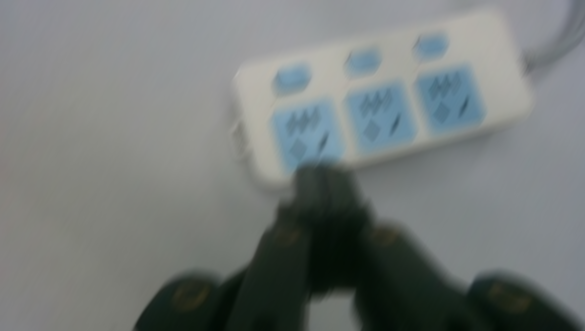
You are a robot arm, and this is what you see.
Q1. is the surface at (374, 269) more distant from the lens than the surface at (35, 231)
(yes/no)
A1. No

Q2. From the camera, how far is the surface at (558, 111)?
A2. Around 0.205 m

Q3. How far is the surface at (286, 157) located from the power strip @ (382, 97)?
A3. Around 0.065 m

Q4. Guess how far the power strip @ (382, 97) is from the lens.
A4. Around 0.169 m

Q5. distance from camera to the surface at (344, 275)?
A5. Around 0.082 m

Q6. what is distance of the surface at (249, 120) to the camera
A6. Around 0.164 m

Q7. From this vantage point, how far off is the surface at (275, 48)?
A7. Around 0.201 m

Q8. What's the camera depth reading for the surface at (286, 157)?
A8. Around 0.162 m

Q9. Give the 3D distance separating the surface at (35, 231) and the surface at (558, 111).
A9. Around 0.347 m

